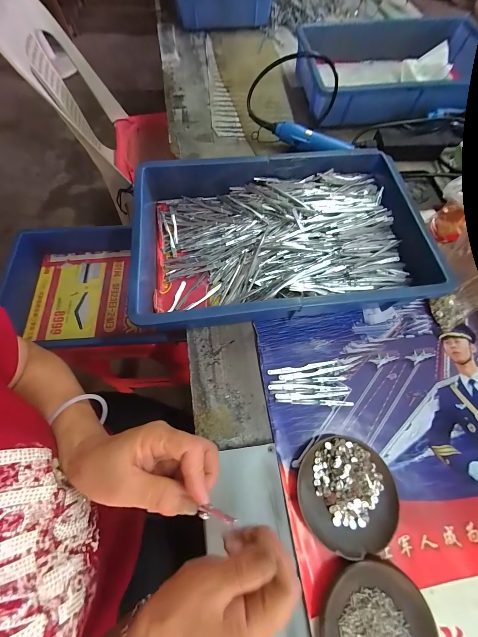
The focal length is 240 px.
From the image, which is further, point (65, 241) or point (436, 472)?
point (65, 241)

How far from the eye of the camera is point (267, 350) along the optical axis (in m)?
0.360

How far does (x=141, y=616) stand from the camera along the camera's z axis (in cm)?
19.5

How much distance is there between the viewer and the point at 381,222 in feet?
1.290

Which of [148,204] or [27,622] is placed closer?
[27,622]

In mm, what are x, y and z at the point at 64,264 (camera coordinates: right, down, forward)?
(-436, -135, 605)

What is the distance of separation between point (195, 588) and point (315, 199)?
49.2cm

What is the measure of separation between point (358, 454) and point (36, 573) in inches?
12.58

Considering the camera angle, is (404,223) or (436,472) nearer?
(436,472)

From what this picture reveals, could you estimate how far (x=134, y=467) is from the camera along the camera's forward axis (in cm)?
19.6

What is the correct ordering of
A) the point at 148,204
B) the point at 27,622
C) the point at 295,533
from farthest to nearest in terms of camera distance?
1. the point at 148,204
2. the point at 295,533
3. the point at 27,622

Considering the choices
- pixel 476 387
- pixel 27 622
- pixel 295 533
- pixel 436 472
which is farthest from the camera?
pixel 476 387

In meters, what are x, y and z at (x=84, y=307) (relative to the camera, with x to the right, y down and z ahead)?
(-0.362, -0.026, 0.568)

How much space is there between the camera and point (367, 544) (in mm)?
267

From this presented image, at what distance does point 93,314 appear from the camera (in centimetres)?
56.6

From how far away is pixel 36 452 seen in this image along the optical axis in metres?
0.196

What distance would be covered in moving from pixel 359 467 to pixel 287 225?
0.361 metres

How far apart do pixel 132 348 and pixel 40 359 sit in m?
0.240

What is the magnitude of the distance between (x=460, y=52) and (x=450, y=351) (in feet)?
2.649

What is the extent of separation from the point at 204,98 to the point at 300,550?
0.875 meters

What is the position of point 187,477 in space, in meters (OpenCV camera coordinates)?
(-0.040, 0.124, 0.189)

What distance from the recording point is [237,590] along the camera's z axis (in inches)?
6.82

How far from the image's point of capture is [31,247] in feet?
1.960
